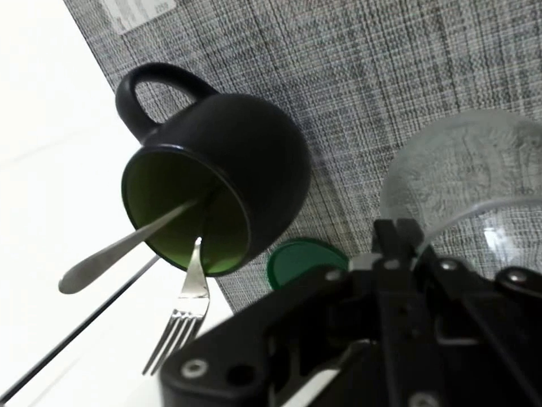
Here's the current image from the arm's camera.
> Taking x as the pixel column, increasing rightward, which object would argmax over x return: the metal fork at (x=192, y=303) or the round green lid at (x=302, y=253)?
the round green lid
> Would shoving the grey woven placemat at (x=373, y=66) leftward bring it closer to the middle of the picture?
yes
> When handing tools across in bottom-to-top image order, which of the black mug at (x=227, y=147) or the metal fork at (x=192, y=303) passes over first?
the metal fork
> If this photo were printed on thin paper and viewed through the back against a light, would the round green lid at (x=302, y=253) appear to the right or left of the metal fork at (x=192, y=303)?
left
